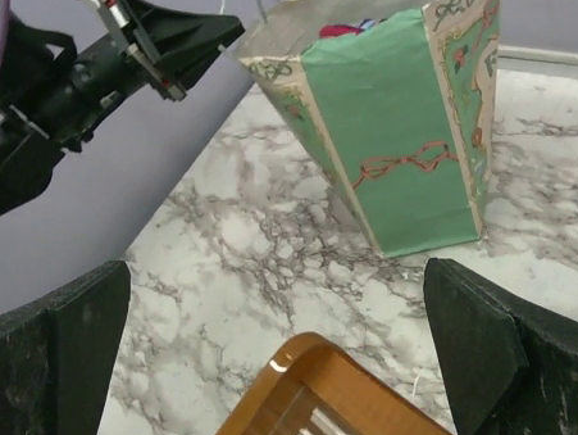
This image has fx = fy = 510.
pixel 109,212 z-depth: 33.0 inches
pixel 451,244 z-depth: 21.6 inches
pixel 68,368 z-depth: 4.2 inches
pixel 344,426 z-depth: 8.3 inches
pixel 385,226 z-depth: 20.7 inches
